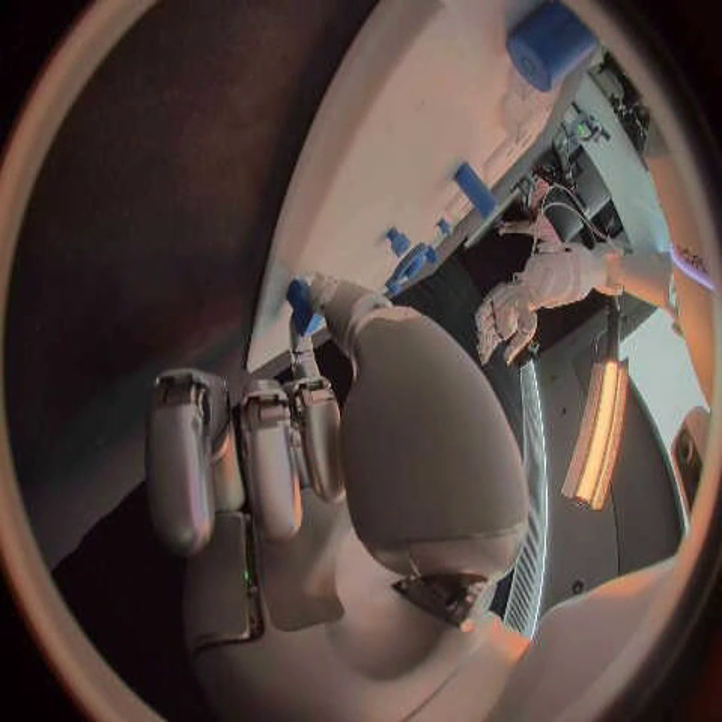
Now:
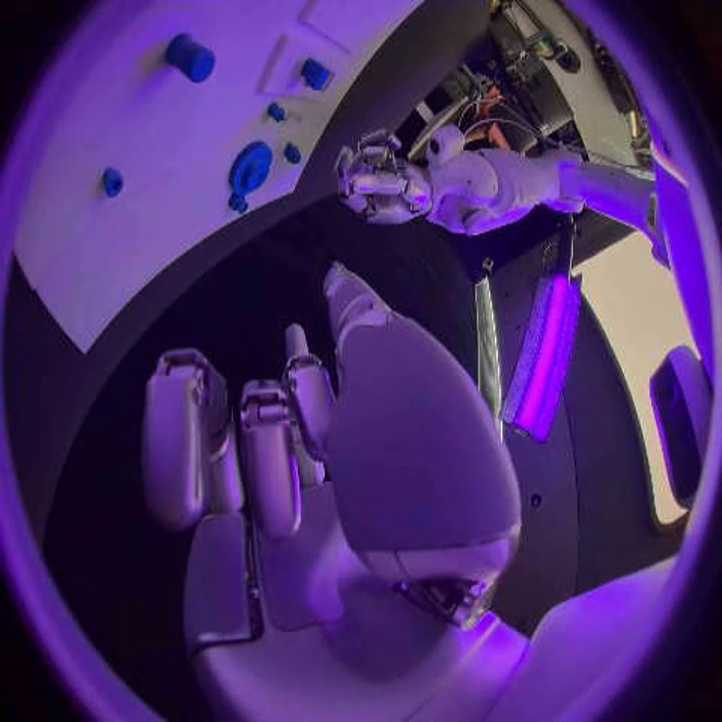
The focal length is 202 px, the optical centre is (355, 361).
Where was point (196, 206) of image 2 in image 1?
[374, 280]
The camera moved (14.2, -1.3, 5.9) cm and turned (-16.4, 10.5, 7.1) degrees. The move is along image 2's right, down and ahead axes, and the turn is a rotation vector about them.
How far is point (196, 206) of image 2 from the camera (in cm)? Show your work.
Match in image 1: (374, 280)
Lens distortion: too large to triangulate
Depth by eye ≈ 15.7 cm
